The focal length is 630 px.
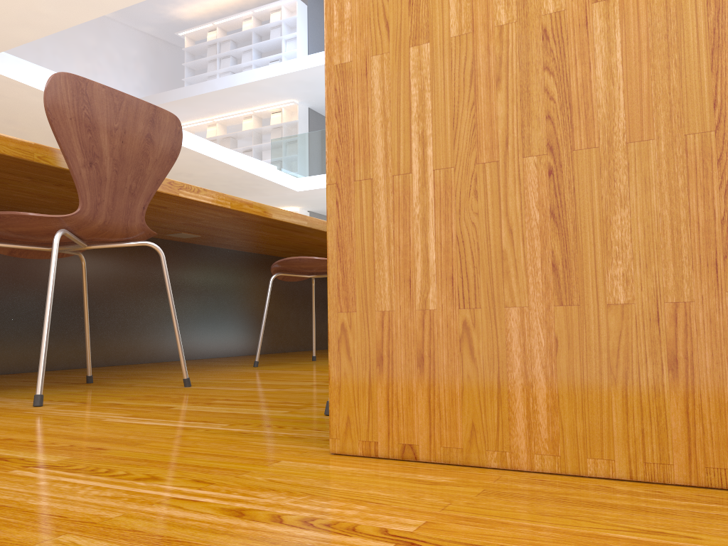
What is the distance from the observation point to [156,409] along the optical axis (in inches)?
45.5

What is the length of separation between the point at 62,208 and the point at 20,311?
431 millimetres

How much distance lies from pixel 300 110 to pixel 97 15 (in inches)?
259

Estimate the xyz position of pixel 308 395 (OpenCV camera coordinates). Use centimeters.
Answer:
(-12, 26, 134)

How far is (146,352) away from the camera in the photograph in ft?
9.01

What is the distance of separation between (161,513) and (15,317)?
204 cm

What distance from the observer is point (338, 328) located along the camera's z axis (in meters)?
0.72

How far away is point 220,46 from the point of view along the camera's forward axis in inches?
510

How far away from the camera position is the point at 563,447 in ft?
1.96

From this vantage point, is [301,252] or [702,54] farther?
[301,252]

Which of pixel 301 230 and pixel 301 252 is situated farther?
pixel 301 252

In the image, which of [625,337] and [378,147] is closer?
[625,337]

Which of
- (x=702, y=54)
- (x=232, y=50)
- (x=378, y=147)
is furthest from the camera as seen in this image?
(x=232, y=50)

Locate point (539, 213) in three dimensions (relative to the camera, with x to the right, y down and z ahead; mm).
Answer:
(174, -59, 624)

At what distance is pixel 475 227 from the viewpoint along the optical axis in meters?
0.65

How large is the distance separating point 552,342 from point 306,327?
10.9 ft

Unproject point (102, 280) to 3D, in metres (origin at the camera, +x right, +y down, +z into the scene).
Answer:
(-1.07, 0.03, 2.56)

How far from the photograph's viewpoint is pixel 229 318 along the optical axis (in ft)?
10.7

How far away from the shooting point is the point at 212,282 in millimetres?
3148

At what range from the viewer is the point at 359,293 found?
71 cm

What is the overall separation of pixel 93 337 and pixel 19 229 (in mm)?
1226

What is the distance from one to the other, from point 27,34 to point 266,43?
23.4 feet

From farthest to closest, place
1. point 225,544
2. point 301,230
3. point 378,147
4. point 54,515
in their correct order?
1. point 301,230
2. point 378,147
3. point 54,515
4. point 225,544
